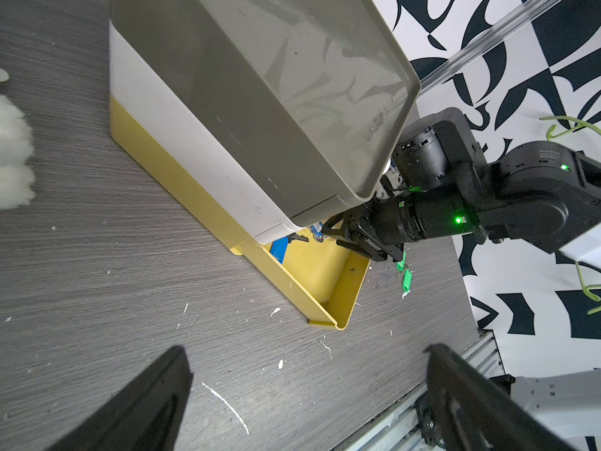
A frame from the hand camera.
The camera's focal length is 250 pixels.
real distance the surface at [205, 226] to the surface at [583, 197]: 0.349m
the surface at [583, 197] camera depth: 0.183m
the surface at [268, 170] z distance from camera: 0.183m
